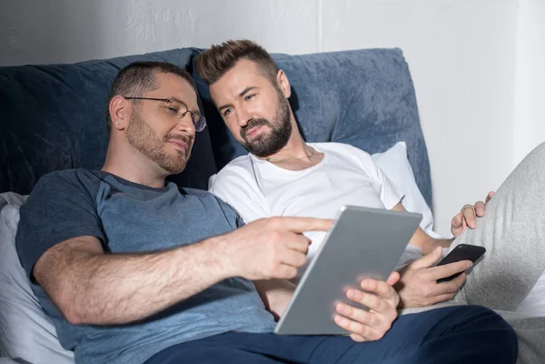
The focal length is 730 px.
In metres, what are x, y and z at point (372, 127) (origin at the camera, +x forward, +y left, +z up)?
(2.44, -0.33, 0.18)

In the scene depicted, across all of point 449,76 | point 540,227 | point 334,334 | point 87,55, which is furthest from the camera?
point 449,76

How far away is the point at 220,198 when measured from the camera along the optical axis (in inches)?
68.6

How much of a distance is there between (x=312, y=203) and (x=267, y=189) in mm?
121

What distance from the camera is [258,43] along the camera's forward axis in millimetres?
2602

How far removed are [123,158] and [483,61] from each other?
239 centimetres

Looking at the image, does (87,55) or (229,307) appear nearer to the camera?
(229,307)

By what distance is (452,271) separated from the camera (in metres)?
1.64

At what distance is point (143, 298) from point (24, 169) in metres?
0.56

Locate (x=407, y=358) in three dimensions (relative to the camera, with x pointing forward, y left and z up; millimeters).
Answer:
(1271, -234, -306)

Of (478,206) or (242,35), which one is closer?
(478,206)

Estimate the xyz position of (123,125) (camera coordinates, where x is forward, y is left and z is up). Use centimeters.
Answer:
(168, 34, 13)

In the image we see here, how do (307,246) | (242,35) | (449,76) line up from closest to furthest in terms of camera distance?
1. (307,246)
2. (242,35)
3. (449,76)

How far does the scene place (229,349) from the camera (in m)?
1.27

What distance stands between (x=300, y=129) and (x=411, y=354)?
1.09 metres

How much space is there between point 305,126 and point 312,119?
0.10 ft

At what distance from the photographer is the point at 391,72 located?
8.34ft

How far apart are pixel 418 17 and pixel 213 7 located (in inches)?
45.3

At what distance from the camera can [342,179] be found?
1.98 meters

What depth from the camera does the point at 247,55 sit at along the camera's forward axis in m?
2.09

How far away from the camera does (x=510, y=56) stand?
12.1 feet

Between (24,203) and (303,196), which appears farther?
(303,196)

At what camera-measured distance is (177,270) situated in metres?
1.13
